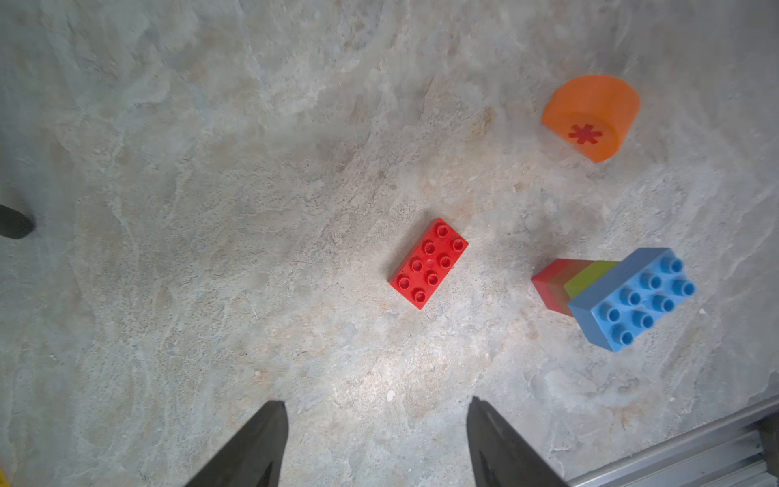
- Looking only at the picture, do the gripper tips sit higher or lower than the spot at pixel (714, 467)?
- higher
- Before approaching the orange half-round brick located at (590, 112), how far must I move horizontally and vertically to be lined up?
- 15.9 cm to the right and 8.6 cm up
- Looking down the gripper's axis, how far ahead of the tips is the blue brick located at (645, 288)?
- approx. 7.3 cm
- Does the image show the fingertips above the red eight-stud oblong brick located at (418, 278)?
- no
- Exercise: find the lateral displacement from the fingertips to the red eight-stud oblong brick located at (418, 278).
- 3.0 cm to the right
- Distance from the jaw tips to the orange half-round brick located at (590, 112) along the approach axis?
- approx. 16.5 cm
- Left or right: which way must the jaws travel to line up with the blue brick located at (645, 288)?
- right
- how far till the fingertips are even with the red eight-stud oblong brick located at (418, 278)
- approx. 11.8 cm
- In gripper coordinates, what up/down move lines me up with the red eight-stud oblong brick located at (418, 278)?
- 2.1 cm down
